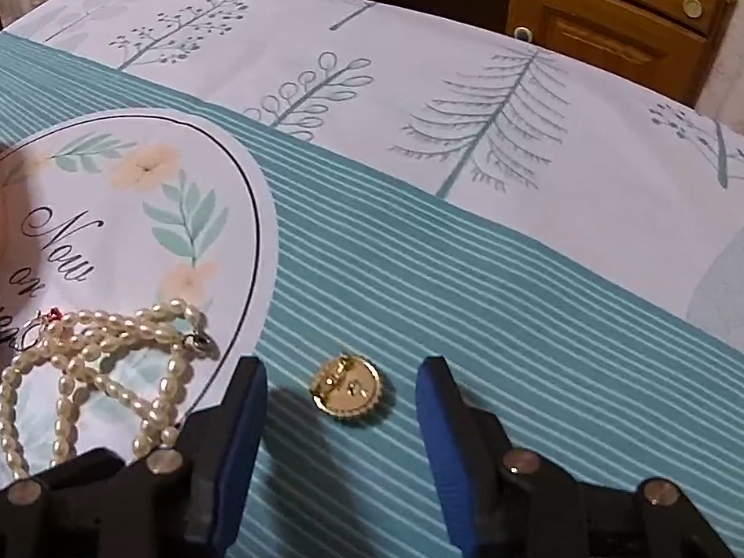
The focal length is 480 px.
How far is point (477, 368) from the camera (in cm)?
13.1
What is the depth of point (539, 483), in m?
0.069
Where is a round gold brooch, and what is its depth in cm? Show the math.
Position in the image: (345, 389)
Opposite edges: (314, 376), (379, 397)
Size in the image = √((379 - 314)² + (397 - 376)²) = 68 px
Real size ≈ 1.9 cm
Distance = focal length · real size / size in the image = 480 · 1.9 / 68 = 13.4 cm
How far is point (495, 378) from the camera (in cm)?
12.8
